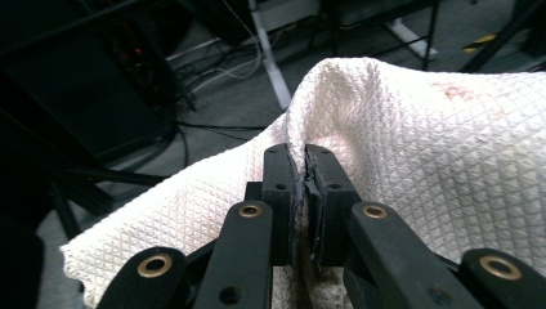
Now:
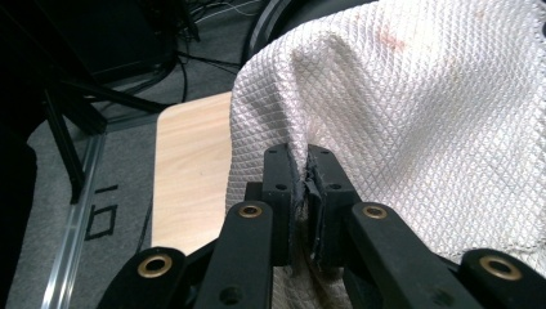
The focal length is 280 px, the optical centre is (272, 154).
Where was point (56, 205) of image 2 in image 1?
[65, 294]
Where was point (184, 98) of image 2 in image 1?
[186, 166]
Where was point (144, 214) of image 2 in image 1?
hidden
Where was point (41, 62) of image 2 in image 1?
[47, 157]
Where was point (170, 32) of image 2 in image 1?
[169, 105]
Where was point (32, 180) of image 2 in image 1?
[42, 271]
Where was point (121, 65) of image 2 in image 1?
[124, 143]
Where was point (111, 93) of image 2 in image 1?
[115, 173]
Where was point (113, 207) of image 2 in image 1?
hidden
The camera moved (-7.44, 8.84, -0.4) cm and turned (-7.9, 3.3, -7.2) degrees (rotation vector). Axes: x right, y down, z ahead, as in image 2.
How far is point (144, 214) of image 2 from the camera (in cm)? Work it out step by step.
Same point in image 1: hidden, so can't triangulate
Estimated depth ≈ 102.6 cm
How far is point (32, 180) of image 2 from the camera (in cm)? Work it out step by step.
Same point in image 1: (42, 271)
Lens distortion: small
Without the rotation = (42, 271) rotated by (7.9, -3.3, 7.2) degrees = (13, 202)
Parallax in y = 202 - 180 = 22 px
Pixels from centre = 202 - 154 = 48 px
Depth = (focal length · move down - pixels from centre · move ahead) / parallax = (280 · 8.84 - 48 · (-0.4)) / 22 = (2475.2 - (-19.2)) / 22 = 2494.4 / 22 = 113.4 cm
